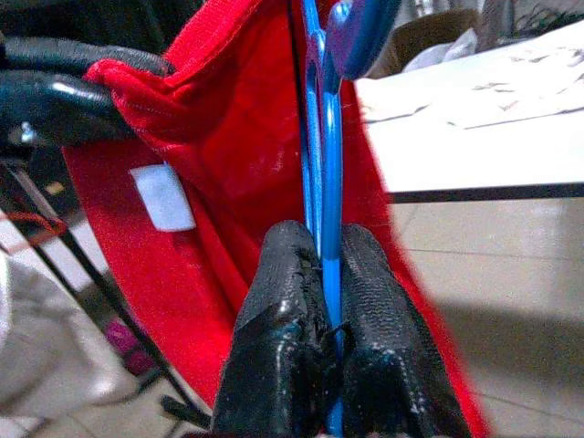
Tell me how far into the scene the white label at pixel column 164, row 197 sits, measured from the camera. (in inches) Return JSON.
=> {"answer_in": 5.7}
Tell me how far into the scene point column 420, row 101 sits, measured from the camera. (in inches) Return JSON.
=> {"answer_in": 26.3}
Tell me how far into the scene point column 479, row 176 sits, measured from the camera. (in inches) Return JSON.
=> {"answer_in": 15.3}
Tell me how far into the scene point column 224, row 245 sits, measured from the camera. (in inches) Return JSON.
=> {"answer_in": 6.4}
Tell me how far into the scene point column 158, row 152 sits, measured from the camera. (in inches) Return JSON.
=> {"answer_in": 5.2}
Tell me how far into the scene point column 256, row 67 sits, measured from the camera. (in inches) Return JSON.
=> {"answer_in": 5.3}
